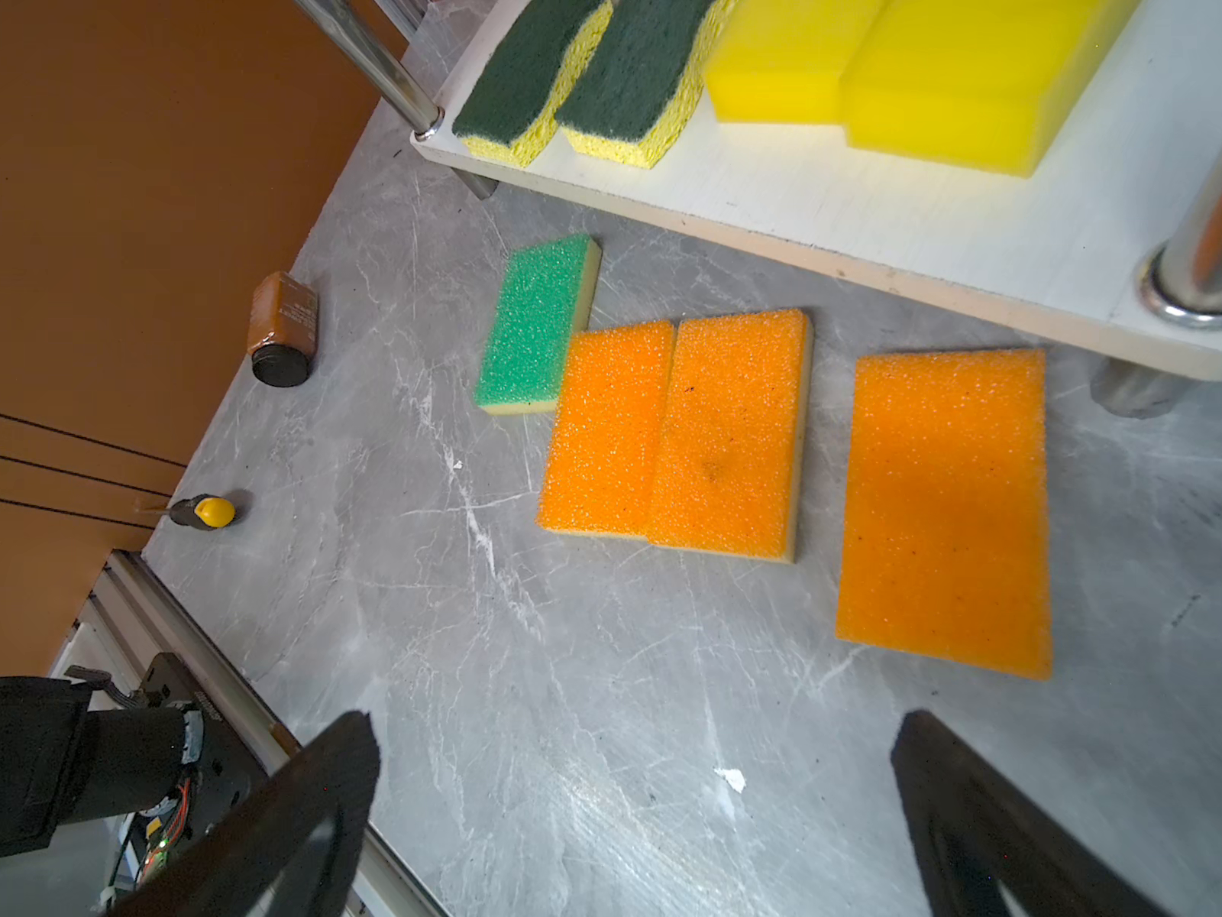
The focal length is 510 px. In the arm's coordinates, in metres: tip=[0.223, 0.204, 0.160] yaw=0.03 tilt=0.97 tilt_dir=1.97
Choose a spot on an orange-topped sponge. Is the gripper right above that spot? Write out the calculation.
Orange-topped sponge: pixel (946, 587)
Where the gripper would land: (802, 707)
Offset right in the image ≈ 0.061 m
Offset up in the image ≈ 0.038 m
Image right, in the arm's axes = (cos(yaw), sin(yaw)) = (cos(0.03), sin(0.03)) = (1.000, 0.030)
Image up, in the arm's axes = (-sin(yaw), cos(yaw)) = (-0.030, 1.000)
Move = offset right × image right + offset up × image up = 0.061 × (1.000, 0.030) + 0.038 × (-0.030, 1.000) = (0.060, 0.040) m
Target = tip + move = (0.223, 0.204) + (0.060, 0.040) = (0.283, 0.244) m
Distance to move = √(0.060² + 0.040²) = 0.072 m
Lined up (within 0.02 m)? 0.072 ≥ 0.02, so no
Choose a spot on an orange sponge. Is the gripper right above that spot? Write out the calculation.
Orange sponge: pixel (610, 406)
Where the gripper would land: (802, 707)
Offset right in the image ≈ -0.082 m
Offset up in the image ≈ 0.143 m
Image right, in the arm's axes = (cos(yaw), sin(yaw)) = (cos(0.03), sin(0.03)) = (1.000, 0.030)
Image up, in the arm's axes = (-sin(yaw), cos(yaw)) = (-0.030, 1.000)
Move = offset right × image right + offset up × image up = -0.082 × (1.000, 0.030) + 0.143 × (-0.030, 1.000) = (-0.086, 0.141) m
Target = tip + move = (0.223, 0.204) + (-0.086, 0.141) = (0.137, 0.345) m
Distance to move = √((-0.086)² + 0.141²) = 0.165 m
Lined up (within 0.02 m)? 0.165 ≥ 0.02, so no
